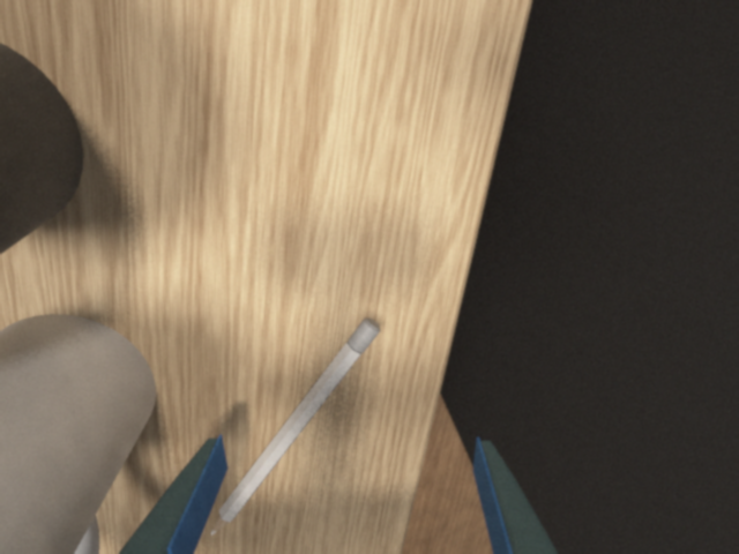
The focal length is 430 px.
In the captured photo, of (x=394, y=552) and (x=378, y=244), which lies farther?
(x=394, y=552)

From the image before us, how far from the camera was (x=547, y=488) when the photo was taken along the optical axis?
0.694 m

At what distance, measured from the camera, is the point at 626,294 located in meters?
0.567

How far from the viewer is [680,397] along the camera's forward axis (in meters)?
0.475

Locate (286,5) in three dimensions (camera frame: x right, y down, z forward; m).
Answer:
(-0.026, -0.086, 0.136)

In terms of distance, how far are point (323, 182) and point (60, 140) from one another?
8.1 centimetres

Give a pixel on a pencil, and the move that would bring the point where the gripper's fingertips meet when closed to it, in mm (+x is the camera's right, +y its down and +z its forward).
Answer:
(298, 420), offset (-23, 1, 36)

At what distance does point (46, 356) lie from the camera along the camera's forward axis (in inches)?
5.47

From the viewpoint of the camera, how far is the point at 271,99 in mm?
145

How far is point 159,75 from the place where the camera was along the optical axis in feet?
0.454

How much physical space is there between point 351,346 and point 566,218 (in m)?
0.648

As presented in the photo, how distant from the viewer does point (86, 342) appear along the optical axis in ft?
0.502

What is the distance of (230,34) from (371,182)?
6.6 centimetres

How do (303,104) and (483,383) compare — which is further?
(483,383)

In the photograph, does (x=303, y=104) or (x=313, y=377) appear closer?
(x=303, y=104)

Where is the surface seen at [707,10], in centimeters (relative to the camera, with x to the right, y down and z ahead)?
(38.5, -30.4, 48.7)

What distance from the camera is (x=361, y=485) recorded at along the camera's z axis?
0.210 m
